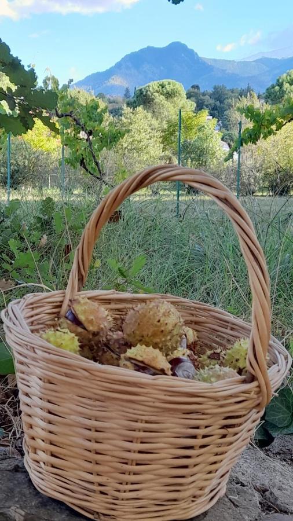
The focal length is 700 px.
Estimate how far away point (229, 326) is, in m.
0.78
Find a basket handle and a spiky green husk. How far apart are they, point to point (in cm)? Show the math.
Basket handle: at (242, 234), depth ≈ 67.1 cm
Spiky green husk: at (154, 326), depth ≈ 71.9 cm
Difference in the image plane ≈ 12.4 cm
Depth difference = 71.9 - 67.1 = 4.8 cm
Distance = √(difference in the image plane² + depth difference²) = √(12.4² + 4.8²) = 13.3 cm
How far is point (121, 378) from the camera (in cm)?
64.1
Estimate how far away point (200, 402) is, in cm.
64.6
